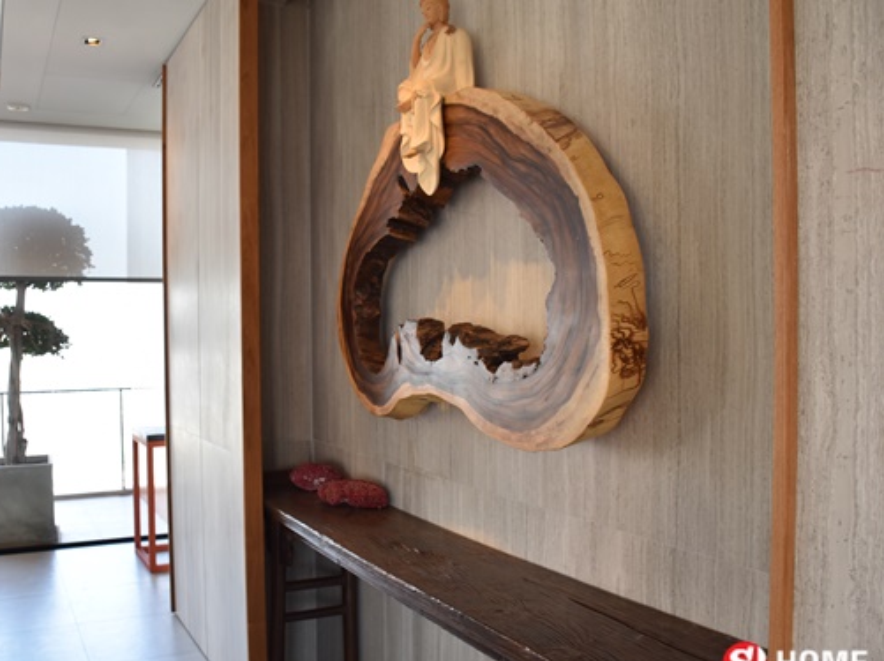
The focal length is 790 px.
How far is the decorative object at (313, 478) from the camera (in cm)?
323.0
